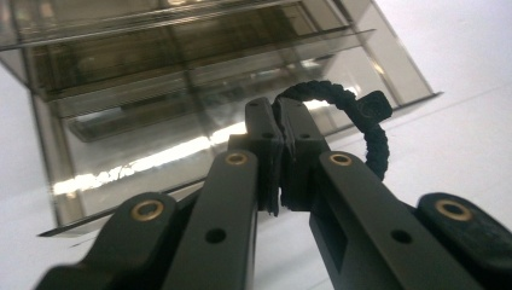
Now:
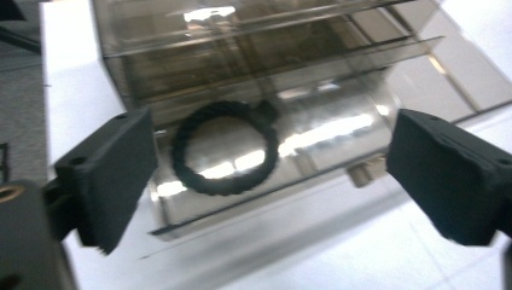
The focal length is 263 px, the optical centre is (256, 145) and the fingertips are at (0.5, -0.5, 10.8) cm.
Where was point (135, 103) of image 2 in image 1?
[46, 95]
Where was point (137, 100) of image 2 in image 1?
[48, 92]
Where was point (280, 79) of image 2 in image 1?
[209, 70]
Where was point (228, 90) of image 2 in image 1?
[151, 81]
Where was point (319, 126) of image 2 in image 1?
[242, 119]
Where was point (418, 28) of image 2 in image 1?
[357, 18]
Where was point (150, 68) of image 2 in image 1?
[66, 59]
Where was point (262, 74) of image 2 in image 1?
[192, 64]
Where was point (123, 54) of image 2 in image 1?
[22, 46]
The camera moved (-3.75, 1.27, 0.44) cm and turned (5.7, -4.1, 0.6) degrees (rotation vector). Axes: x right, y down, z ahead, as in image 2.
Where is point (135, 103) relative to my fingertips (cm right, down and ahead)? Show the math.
Match in image 1: (46, 95)
Lens distortion: small
Corrected for the turn = (46, 95) rotated by (-5.7, 4.1, -0.6) degrees = (77, 126)
Shift in x = 77 - 135 = -58 px
Pixels from centre = 77 - 256 = -179 px
Depth = (focal length * move right - pixels from centre * move ahead) / shift = (263 * (-3.75) - (-179) * 0.44) / (-58) = (-986.25 - (-78.76)) / (-58) = -907.49 / (-58) = 15.6 cm
Right of the camera = (x - centre x) * depth / focal length = (135 - 256) * 15.6 / 263 = -7.2 cm
Down from the camera = (y - centre y) * depth / focal length = (103 - 145) * 15.6 / 263 = -2.5 cm
Offset = (right, down, depth) - fingertips = (-7.2, -2.5, 15.6) - (0.5, -0.5, 10.8) = (-7.7, -2.0, 4.8) cm
Between the fingers? no
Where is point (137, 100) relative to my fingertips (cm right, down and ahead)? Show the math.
Match in image 1: (48, 92)
Lens distortion: small
Corrected for the turn = (48, 92) rotated by (-5.7, 4.1, -0.6) degrees = (79, 123)
Shift in x = 79 - 137 = -58 px
Pixels from centre = 79 - 256 = -177 px
Depth = (focal length * move right - pixels from centre * move ahead) / shift = (263 * (-3.75) - (-177) * 0.44) / (-58) = (-986.25 - (-77.88)) / (-58) = -908.37 / (-58) = 15.7 cm
Right of the camera = (x - centre x) * depth / focal length = (137 - 256) * 15.7 / 263 = -7.1 cm
Down from the camera = (y - centre y) * depth / focal length = (100 - 145) * 15.7 / 263 = -2.7 cm
Offset = (right, down, depth) - fingertips = (-7.1, -2.7, 15.7) - (0.5, -0.5, 10.8) = (-7.6, -2.2, 4.9) cm
Between the fingers? no
